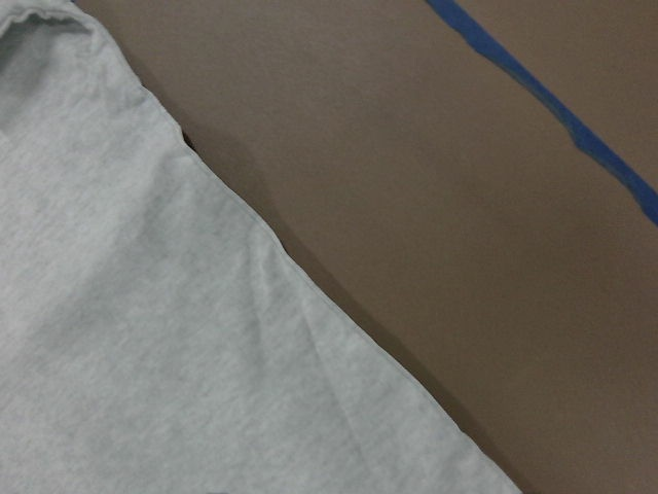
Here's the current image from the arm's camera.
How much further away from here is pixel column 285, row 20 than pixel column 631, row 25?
33 millimetres
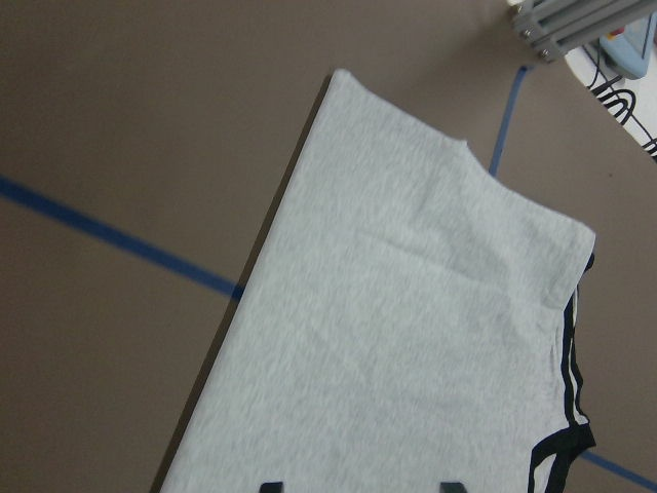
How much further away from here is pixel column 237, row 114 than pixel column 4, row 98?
72 millimetres
